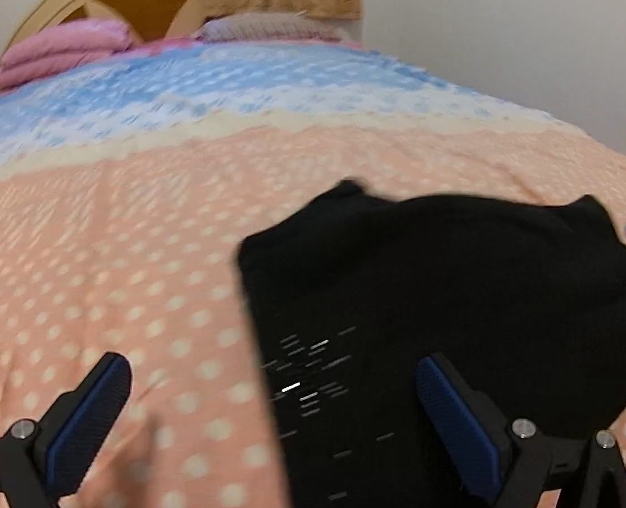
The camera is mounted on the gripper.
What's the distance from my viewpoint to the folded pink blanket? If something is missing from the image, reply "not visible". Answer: 87.5 centimetres
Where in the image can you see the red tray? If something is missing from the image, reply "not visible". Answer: not visible
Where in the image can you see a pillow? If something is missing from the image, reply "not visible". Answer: 270,26
